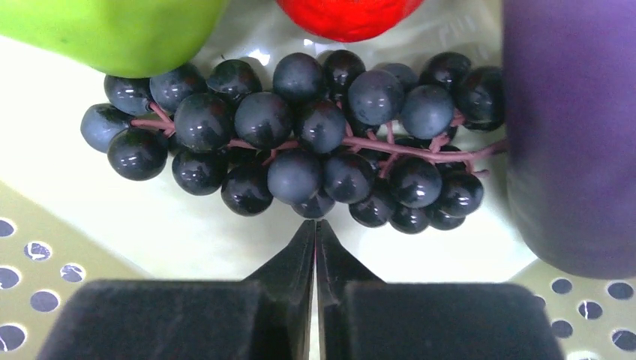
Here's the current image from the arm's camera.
From the camera, how far is the surface at [49, 190]?

14.0 cm

What distance separates the surface at [49, 190] from the surface at [447, 130]?

16.8 cm

Compute the depth of the surface at [490, 50] in camera coordinates.

13.1 cm

The surface at [16, 106] to the surface at [91, 270], how far?

7.6 cm

